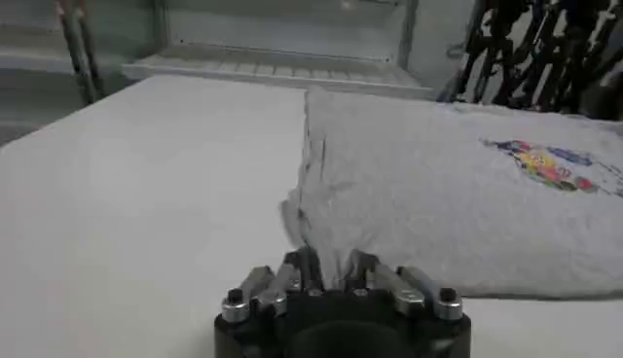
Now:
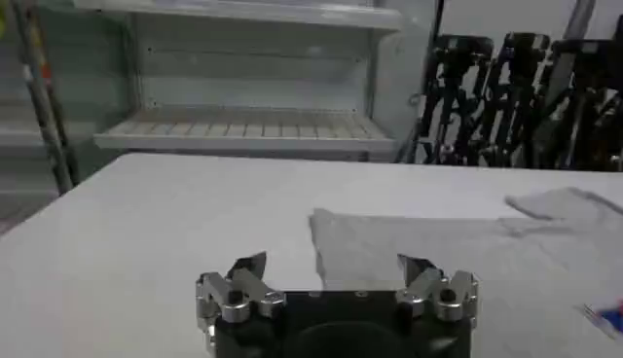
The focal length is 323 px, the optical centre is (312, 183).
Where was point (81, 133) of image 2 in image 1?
[110, 64]
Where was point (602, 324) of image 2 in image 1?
out of view
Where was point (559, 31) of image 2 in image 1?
out of view
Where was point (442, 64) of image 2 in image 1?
[490, 10]
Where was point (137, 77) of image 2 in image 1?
[164, 12]
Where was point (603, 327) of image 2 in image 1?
out of view
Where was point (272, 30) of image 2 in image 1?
out of view
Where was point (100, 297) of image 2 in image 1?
[138, 184]
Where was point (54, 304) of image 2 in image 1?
[93, 186]
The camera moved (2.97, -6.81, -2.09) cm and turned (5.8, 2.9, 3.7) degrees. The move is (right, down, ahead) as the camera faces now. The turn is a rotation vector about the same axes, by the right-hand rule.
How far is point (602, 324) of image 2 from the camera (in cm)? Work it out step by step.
Same point in image 1: out of view, so can't triangulate
Depth by eye ≈ 31.2 cm
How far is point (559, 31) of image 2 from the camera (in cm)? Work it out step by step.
Same point in image 1: out of view, so can't triangulate
Depth by eye ≈ 159.7 cm
